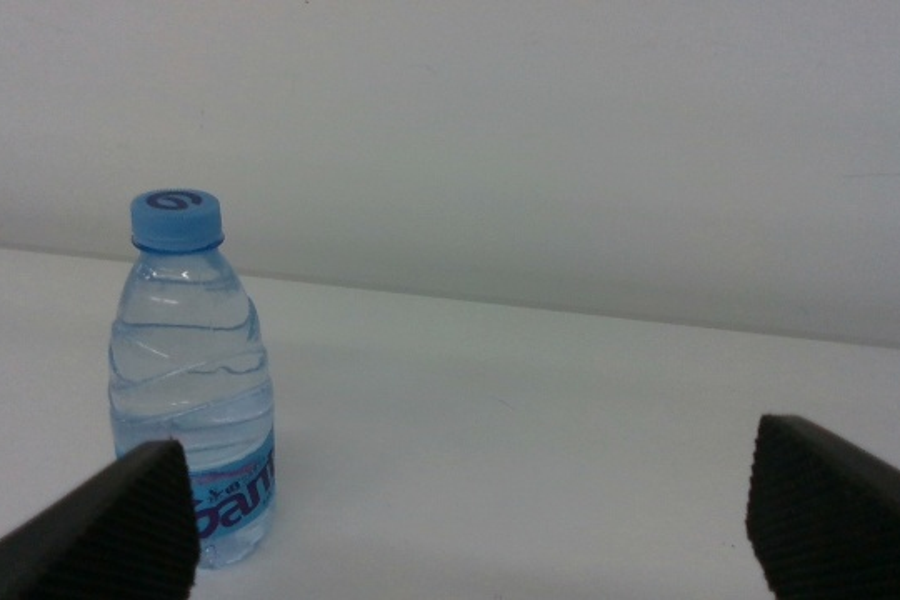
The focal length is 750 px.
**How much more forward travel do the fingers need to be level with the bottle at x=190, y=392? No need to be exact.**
Approx. 159 mm.

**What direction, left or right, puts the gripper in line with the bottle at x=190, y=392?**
Left.

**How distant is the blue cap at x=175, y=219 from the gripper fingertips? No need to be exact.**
Approx. 191 mm.

